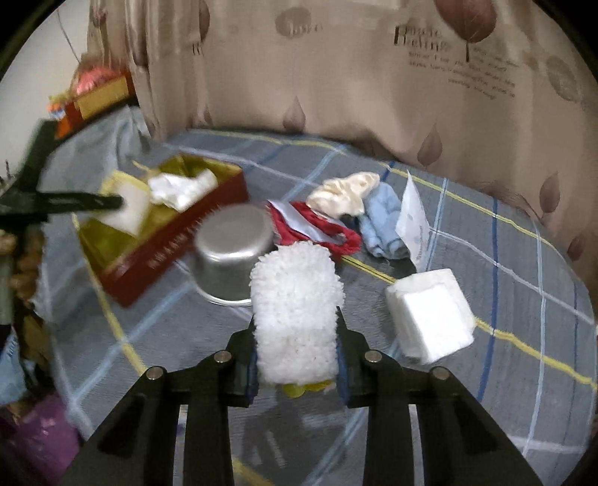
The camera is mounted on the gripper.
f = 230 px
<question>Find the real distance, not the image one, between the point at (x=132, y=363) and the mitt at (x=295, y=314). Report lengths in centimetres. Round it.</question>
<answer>19 cm</answer>
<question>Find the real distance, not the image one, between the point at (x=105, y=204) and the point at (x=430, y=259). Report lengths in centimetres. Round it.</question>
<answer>39 cm</answer>
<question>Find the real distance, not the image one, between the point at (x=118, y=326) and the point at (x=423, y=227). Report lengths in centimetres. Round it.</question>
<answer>34 cm</answer>
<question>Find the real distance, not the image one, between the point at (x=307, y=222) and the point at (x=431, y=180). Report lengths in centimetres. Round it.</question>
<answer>27 cm</answer>
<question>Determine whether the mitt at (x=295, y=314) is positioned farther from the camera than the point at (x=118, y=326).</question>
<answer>No</answer>
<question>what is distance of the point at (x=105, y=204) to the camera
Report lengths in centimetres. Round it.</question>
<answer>20 cm</answer>
